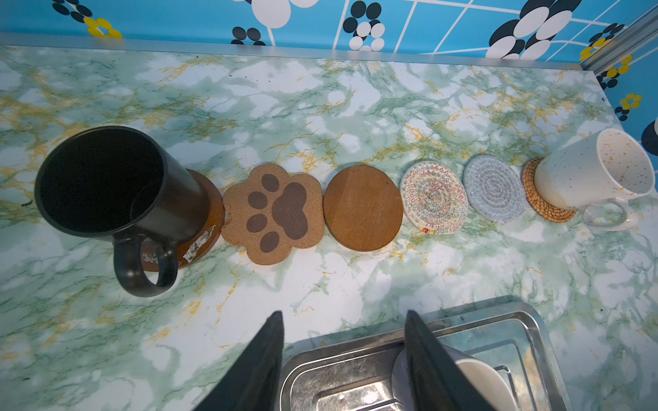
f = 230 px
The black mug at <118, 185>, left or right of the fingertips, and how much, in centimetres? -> left 21.4 cm
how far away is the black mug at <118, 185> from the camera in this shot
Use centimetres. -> ~22.2 cm
